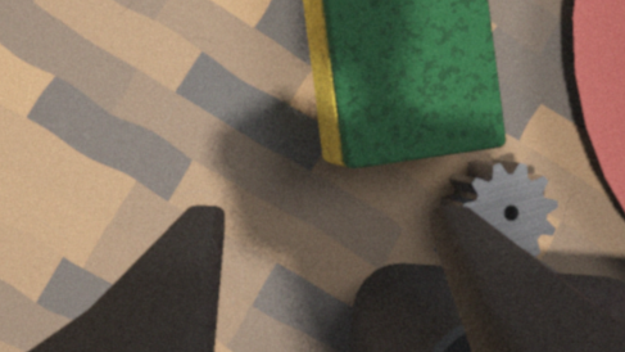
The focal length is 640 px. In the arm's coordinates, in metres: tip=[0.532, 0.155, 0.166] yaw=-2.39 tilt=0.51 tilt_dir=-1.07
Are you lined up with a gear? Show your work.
Gear: at (506, 199)
Spot straight below the gripper: (236, 159)
Gap right in the picture ~ 0.101 m
Gap up in the picture ~ -0.015 m
Picture right, in the arm's axes = (cos(yaw), sin(yaw)) = (cos(-2.39), sin(-2.39)) = (-0.731, -0.683)
Picture up, in the arm's axes = (-sin(yaw), cos(yaw)) = (0.683, -0.731)
Move = gap right * picture right + gap up * picture up = 0.101 * (-0.731, -0.683) + (-0.015) * (0.683, -0.731) = (-0.084, -0.058) m
Target = tip + move = (0.532, 0.155) + (-0.084, -0.058) = (0.448, 0.097) m
Distance to move = sqrt((-0.084)**2 + (-0.058)**2) = 0.102 m
Lined up (within 0.02 m)? 0.102 >= 0.02, so no
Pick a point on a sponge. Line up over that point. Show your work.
Sponge: at (399, 30)
Spot straight below the gripper: (236, 159)
Gap right in the picture ~ 0.053 m
Gap up in the picture ~ 0.046 m
Picture right, in the arm's axes = (cos(yaw), sin(yaw)) = (cos(-2.39), sin(-2.39)) = (-0.731, -0.683)
Picture up, in the arm's axes = (-sin(yaw), cos(yaw)) = (0.683, -0.731)
Move = gap right * picture right + gap up * picture up = 0.053 * (-0.731, -0.683) + 0.046 * (0.683, -0.731) = (-0.007, -0.070) m
Target = tip + move = (0.532, 0.155) + (-0.007, -0.070) = (0.525, 0.085) m
Distance to move = sqrt((-0.007)**2 + (-0.070)**2) = 0.070 m
Lined up already (within 0.02 m)? 0.070 >= 0.02, so no
